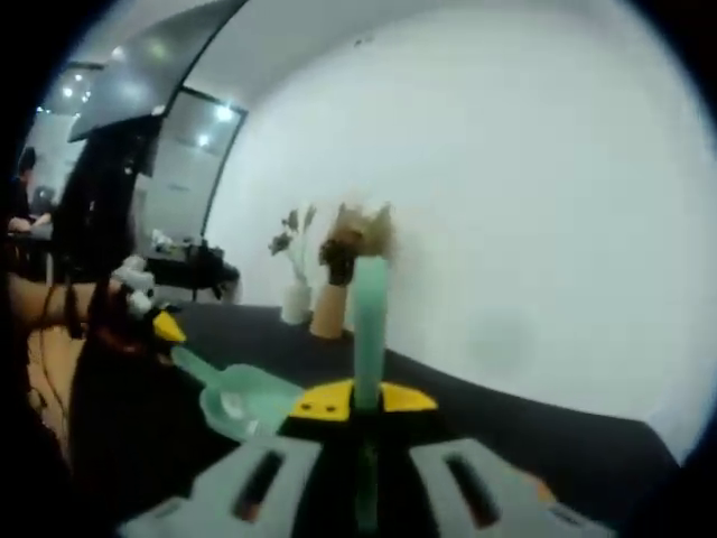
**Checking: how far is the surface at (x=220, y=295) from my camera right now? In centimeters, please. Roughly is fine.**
approximately 114 centimeters

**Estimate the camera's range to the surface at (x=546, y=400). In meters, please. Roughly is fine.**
approximately 0.34 meters

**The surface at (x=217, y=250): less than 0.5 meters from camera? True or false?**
false

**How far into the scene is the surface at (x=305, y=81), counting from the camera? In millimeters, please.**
approximately 1182 millimeters

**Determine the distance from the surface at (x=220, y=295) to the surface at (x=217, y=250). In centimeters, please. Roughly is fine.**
approximately 25 centimeters

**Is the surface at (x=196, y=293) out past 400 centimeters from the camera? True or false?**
false

